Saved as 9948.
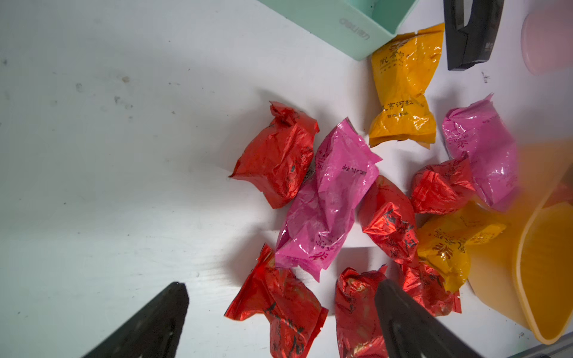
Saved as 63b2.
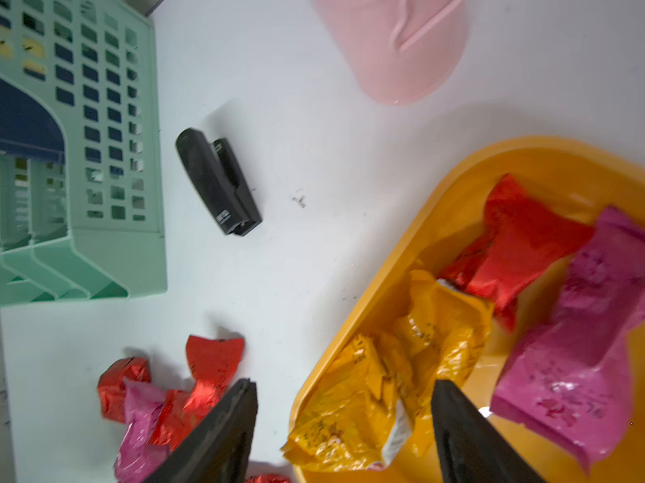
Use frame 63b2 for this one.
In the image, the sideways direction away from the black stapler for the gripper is right.
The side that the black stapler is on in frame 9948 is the right.
